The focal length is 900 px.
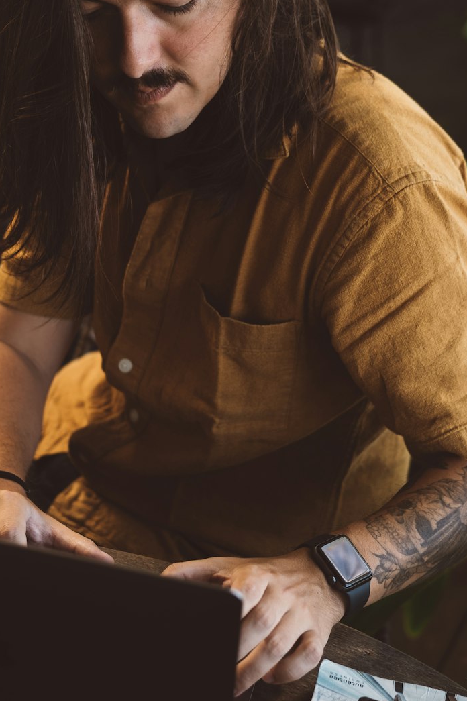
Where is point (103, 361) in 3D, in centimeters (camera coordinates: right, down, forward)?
(-18, 2, 127)

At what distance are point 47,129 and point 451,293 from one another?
523 mm

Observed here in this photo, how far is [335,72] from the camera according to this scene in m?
1.07

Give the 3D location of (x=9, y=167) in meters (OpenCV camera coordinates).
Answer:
(-0.29, -0.24, 1.16)

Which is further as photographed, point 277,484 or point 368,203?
point 277,484

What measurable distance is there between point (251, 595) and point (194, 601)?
8.2 inches

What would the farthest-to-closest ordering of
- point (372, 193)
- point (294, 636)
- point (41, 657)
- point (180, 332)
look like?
point (180, 332) → point (372, 193) → point (294, 636) → point (41, 657)

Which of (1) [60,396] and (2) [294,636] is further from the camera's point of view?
(1) [60,396]

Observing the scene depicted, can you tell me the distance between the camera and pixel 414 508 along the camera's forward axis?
3.24 feet

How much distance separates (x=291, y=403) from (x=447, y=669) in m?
1.07

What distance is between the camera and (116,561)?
96 cm

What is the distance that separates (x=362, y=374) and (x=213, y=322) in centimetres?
21

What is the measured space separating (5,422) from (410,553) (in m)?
0.59

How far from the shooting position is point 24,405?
1294 mm

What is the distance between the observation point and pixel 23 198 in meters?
1.17

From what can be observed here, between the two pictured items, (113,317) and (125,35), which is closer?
(125,35)

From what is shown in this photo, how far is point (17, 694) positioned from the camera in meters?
0.71

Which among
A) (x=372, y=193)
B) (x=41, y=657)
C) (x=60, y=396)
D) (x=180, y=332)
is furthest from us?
(x=60, y=396)

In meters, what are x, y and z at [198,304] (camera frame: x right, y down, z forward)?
(-0.05, -0.06, 1.16)

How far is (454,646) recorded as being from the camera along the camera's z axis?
196 centimetres

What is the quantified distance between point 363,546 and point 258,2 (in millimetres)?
631

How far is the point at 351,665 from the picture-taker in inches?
33.6

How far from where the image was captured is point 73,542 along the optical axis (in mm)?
907
